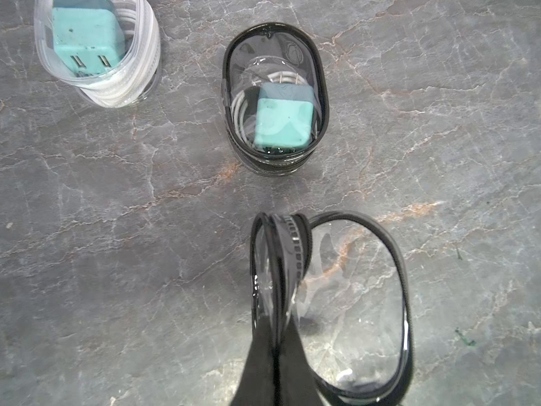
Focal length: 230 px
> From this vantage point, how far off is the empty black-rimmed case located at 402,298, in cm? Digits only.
18.4
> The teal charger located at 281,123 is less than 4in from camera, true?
nope
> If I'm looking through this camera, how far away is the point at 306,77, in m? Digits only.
0.175
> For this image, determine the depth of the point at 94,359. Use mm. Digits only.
164
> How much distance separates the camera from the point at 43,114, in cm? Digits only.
18.8
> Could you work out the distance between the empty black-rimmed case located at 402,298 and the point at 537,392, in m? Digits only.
0.122
